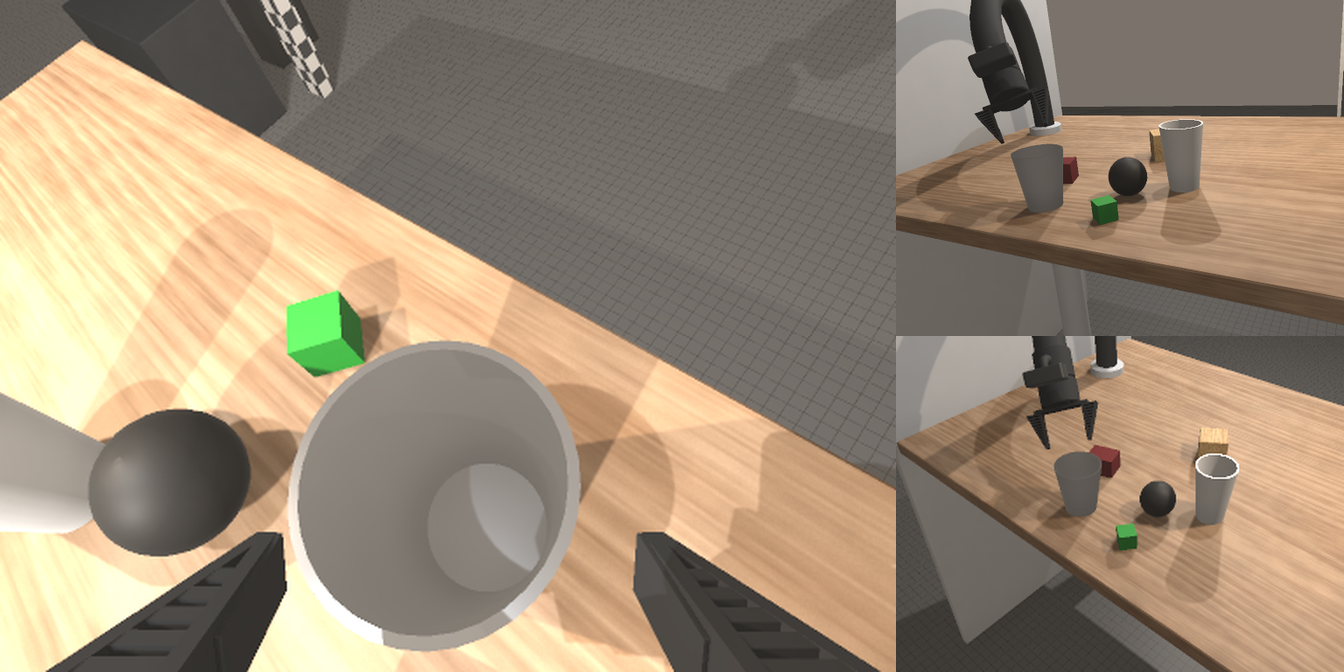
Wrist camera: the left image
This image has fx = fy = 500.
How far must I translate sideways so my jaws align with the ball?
left 0.112 m

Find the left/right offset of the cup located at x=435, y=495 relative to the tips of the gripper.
left 0.010 m

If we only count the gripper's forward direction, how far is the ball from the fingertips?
approx. 0.092 m

